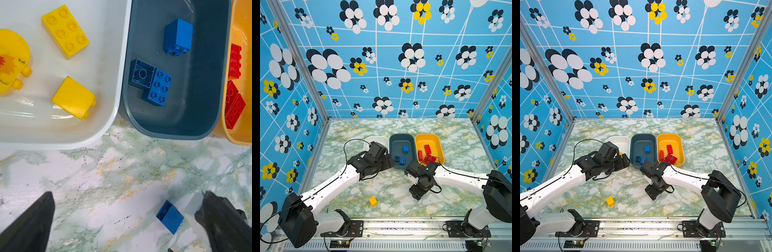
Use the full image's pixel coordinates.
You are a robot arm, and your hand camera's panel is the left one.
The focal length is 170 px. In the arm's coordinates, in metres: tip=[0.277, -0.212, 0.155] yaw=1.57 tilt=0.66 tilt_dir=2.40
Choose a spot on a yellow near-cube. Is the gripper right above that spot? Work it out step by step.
Yellow near-cube: at (73, 98)
Going straight down, the gripper lands at: (74, 146)
Gap right in the image ≈ -0.008 m
Gap up in the image ≈ 0.059 m
Image right, in the arm's axes = (cos(yaw), sin(yaw)) = (cos(1.57), sin(1.57)) = (0.001, 1.000)
Image up, in the arm's axes = (-sin(yaw), cos(yaw)) = (-1.000, 0.001)
Move = gap right × image right + gap up × image up = -0.008 × (0.001, 1.000) + 0.059 × (-1.000, 0.001) = (-0.059, -0.008) m
Goal = tip + move = (0.277, -0.212) + (-0.059, -0.008) = (0.218, -0.220) m
Distance to move = √((-0.059)² + (-0.008)²) = 0.060 m
Lined up (within 0.02 m)? 0.060 ≥ 0.02, so no
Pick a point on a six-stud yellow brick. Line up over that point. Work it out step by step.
Six-stud yellow brick: at (64, 31)
Going straight down, the gripper lands at: (74, 146)
Gap right in the image ≈ -0.017 m
Gap up in the image ≈ 0.131 m
Image right, in the arm's axes = (cos(yaw), sin(yaw)) = (cos(1.57), sin(1.57)) = (0.001, 1.000)
Image up, in the arm's axes = (-sin(yaw), cos(yaw)) = (-1.000, 0.001)
Move = gap right × image right + gap up × image up = -0.017 × (0.001, 1.000) + 0.131 × (-1.000, 0.001) = (-0.131, -0.017) m
Goal = tip + move = (0.277, -0.212) + (-0.131, -0.017) = (0.146, -0.229) m
Distance to move = √((-0.131)² + (-0.017)²) = 0.132 m
Lined up before moving (within 0.02 m)? 0.132 ≥ 0.02, so no
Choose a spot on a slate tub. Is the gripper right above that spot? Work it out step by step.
Slate tub: at (210, 43)
Going straight down, the gripper lands at: (74, 146)
Gap right in the image ≈ 0.207 m
Gap up in the image ≈ 0.145 m
Image right, in the arm's axes = (cos(yaw), sin(yaw)) = (cos(1.57), sin(1.57)) = (0.001, 1.000)
Image up, in the arm's axes = (-sin(yaw), cos(yaw)) = (-1.000, 0.001)
Move = gap right × image right + gap up × image up = 0.207 × (0.001, 1.000) + 0.145 × (-1.000, 0.001) = (-0.145, 0.207) m
Goal = tip + move = (0.277, -0.212) + (-0.145, 0.207) = (0.132, -0.005) m
Distance to move = √((-0.145)² + 0.207²) = 0.253 m
Lined up (within 0.02 m)? 0.253 ≥ 0.02, so no
